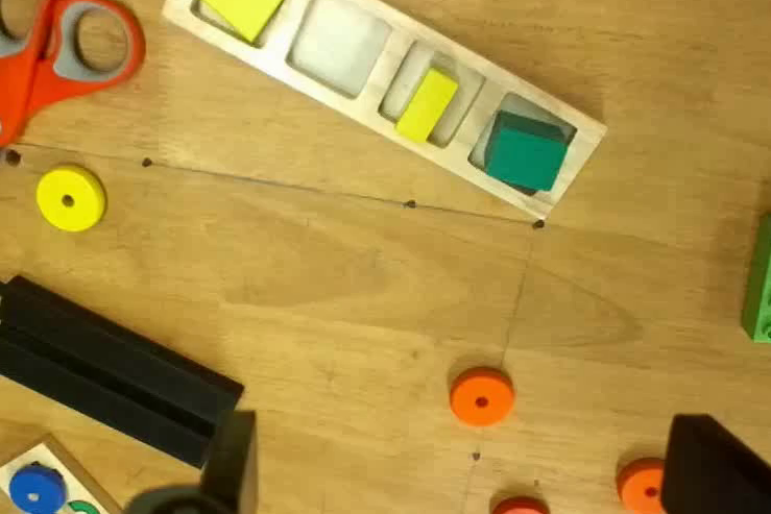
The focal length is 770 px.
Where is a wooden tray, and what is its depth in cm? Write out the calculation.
Pixel: (381, 72)
Endpoints: (352, 119), (409, 16)
Size in pixels = √((409 − 352)² + (119 − 16)²) = 118 px
Actual size ≈ 5.3 cm
Distance from the camera = focal length × actual size ÷ size in pixels = 770 × 5.3 ÷ 118 = 34.6 cm
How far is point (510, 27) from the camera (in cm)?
36.1
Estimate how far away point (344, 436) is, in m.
0.482
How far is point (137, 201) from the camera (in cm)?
42.7
